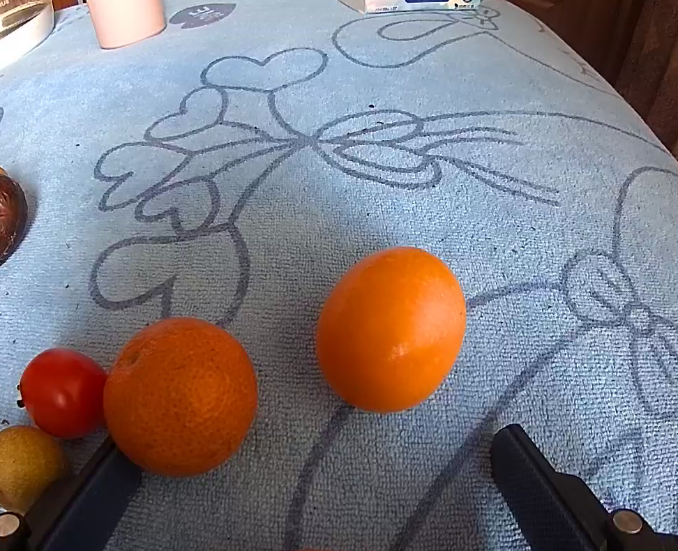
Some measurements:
In this image, the depth of the spot at x=649, y=353 is roughly 124 mm.
The range from the camera to the spot at x=131, y=169 is 178 mm.
The spot at x=91, y=336 sits 123 mm from the camera.
Looking through the camera, the spot at x=577, y=269 is about 149 mm away.
In this image, the depth of the spot at x=453, y=263 is roughly 146 mm.
From the lens, the spot at x=550, y=210 is about 169 mm away.
The distance from the spot at x=577, y=269 to the spot at x=131, y=169 is 195 mm.
